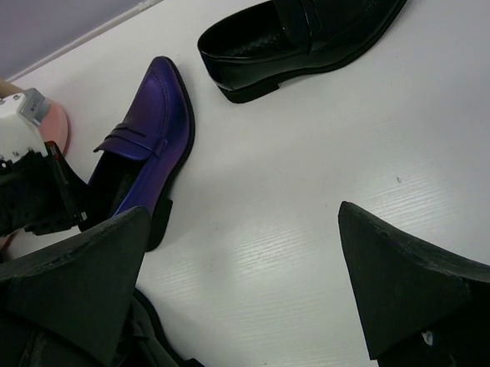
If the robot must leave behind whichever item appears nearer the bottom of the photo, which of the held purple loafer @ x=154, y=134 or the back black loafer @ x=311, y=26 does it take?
the back black loafer
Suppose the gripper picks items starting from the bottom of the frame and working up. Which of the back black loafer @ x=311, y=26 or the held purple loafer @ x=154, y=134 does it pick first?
the held purple loafer
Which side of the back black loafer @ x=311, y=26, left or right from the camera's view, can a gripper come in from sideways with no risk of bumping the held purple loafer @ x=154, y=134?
right
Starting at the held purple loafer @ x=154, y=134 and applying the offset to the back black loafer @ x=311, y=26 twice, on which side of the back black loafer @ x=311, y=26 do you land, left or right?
right
